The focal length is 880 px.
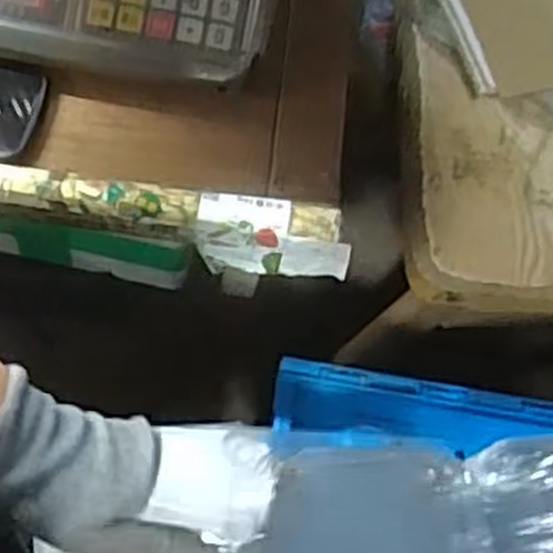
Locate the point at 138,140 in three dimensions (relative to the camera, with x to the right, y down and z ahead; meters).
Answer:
(-0.099, -0.097, 0.621)

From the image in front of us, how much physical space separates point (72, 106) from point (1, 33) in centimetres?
7.2

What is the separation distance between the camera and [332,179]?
2.054 feet

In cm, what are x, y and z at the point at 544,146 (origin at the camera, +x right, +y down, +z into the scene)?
(21.6, -10.6, 71.8)

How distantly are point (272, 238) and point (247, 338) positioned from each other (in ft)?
2.63

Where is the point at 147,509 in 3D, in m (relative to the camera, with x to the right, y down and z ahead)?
(-0.063, 0.113, 0.440)

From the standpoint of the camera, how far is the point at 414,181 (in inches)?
28.21

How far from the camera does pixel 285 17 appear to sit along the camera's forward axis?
2.145 feet

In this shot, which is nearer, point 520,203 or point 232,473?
point 232,473

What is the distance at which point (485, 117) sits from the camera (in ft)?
2.37

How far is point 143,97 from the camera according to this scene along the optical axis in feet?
2.05

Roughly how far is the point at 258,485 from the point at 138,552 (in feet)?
0.22

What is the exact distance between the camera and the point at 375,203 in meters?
1.39

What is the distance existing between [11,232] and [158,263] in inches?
6.07

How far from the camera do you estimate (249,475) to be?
45.2 centimetres

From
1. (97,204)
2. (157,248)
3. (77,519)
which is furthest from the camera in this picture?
(157,248)

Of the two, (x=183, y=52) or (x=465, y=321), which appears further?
(x=465, y=321)

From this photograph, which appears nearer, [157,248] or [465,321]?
[157,248]

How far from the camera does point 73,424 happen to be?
446 millimetres

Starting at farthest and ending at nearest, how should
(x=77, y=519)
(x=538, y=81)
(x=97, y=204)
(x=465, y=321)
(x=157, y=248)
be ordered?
(x=465, y=321) → (x=157, y=248) → (x=538, y=81) → (x=97, y=204) → (x=77, y=519)

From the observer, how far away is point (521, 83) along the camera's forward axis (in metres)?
0.66

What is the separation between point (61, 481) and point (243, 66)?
0.32 m

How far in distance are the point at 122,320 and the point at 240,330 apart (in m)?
0.18
